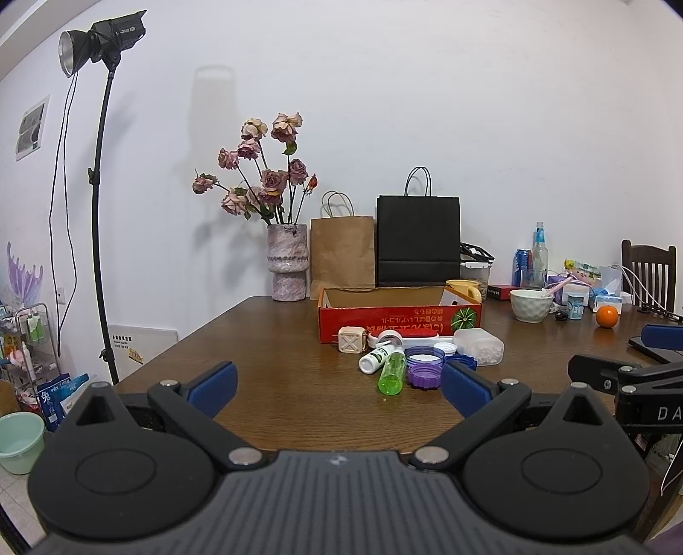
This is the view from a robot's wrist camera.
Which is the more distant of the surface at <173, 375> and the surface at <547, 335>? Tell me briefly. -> The surface at <547, 335>, I'd say.
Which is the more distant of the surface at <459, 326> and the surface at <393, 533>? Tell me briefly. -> The surface at <459, 326>, I'd say.
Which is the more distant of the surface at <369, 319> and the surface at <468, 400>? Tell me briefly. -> The surface at <369, 319>, I'd say.
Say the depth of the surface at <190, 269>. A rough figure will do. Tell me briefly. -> 110 centimeters, roughly.
